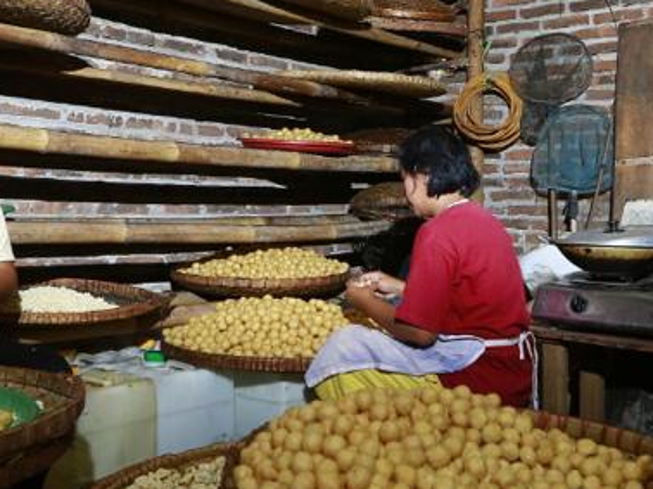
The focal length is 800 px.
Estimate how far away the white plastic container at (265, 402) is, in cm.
358.8
